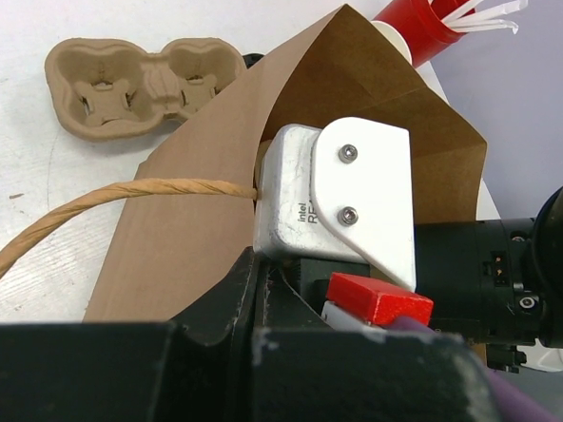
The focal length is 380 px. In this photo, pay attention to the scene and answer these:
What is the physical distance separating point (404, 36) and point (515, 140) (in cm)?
31.8

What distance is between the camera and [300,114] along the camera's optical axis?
24.9 cm

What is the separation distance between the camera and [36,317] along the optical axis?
13.75 inches

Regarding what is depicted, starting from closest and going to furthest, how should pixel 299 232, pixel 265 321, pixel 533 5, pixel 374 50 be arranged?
1. pixel 265 321
2. pixel 299 232
3. pixel 374 50
4. pixel 533 5

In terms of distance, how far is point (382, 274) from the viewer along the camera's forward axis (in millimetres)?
106

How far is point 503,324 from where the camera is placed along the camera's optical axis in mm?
152

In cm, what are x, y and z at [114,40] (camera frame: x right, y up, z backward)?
(-17.6, 18.0, -38.8)

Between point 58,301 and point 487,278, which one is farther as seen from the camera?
point 58,301

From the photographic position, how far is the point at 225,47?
0.448 metres

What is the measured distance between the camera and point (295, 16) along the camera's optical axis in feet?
1.903

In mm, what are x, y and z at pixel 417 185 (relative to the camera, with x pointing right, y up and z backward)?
(87, 16, -240)

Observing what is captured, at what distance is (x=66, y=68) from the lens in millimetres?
368

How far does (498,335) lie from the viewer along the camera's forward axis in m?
0.156

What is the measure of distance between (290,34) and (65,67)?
330 mm

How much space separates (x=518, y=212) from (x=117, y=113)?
730mm

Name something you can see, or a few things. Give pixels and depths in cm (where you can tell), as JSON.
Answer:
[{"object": "empty two-cup pulp carrier", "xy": [137, 82], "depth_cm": 40.7}, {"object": "twisted paper handle", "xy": [111, 193]}]

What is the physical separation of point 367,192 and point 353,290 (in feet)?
0.100

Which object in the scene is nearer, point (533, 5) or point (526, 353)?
point (526, 353)
